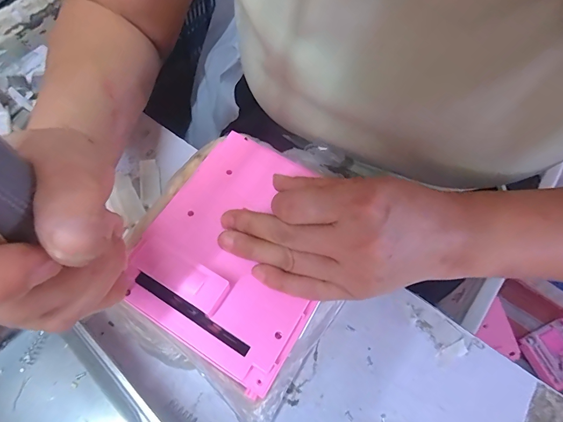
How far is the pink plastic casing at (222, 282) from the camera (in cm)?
24.5
